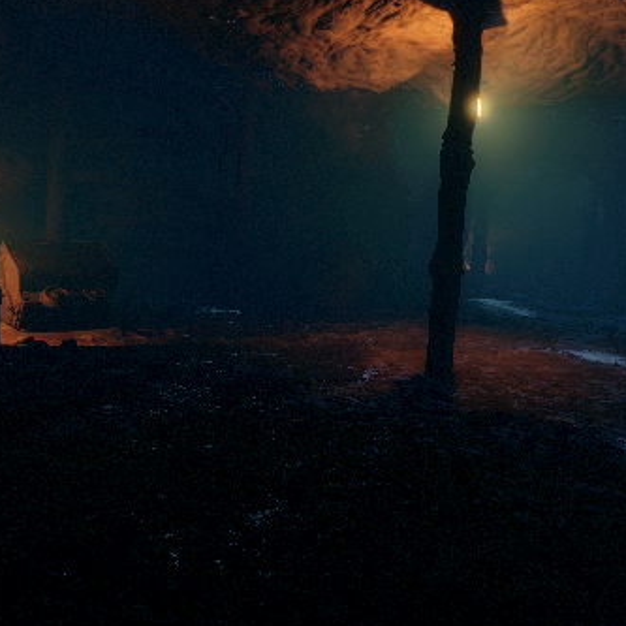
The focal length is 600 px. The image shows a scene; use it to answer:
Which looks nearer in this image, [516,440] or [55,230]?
[516,440]

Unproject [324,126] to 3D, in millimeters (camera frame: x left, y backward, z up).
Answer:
(-275, -13149, 4127)

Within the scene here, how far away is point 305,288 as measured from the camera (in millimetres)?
13028

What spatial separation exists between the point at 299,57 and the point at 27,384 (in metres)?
6.34

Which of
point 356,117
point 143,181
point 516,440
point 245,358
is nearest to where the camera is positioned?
point 516,440

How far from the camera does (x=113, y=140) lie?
11.8 metres

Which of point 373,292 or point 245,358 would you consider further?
point 373,292

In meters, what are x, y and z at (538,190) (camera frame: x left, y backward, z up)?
(-9.86, -25.46, 5.34)

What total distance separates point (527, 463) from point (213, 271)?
8.88 m

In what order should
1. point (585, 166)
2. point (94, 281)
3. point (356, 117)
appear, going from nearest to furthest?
1. point (94, 281)
2. point (356, 117)
3. point (585, 166)

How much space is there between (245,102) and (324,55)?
2.90 m

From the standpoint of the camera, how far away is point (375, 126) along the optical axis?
1315cm

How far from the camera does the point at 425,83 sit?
11.5 meters

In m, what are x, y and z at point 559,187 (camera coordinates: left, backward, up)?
(-10.80, -25.48, 5.52)

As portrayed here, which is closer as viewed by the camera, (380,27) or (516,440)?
(516,440)

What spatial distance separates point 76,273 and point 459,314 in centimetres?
838

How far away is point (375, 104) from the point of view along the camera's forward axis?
42.2 ft

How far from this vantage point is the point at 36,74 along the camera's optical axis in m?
11.5

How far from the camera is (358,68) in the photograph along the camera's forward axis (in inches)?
401

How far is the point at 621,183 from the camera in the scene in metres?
18.6

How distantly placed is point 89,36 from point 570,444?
428 inches

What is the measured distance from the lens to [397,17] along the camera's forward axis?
8327 millimetres

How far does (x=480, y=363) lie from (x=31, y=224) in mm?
9245
